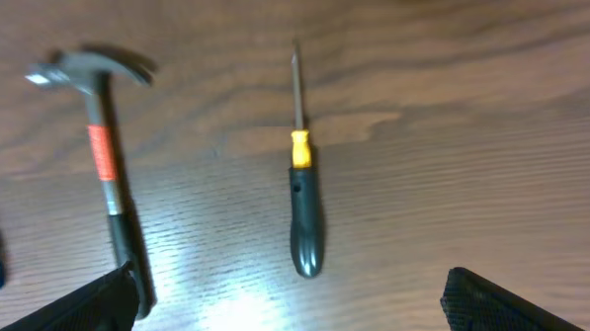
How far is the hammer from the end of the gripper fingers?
around 190 mm

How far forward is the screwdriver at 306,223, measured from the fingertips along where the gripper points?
around 106 mm

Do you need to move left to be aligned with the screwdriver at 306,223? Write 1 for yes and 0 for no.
0

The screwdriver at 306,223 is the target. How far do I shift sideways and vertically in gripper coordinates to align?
12 mm to the right; 44 mm down

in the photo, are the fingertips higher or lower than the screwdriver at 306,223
lower

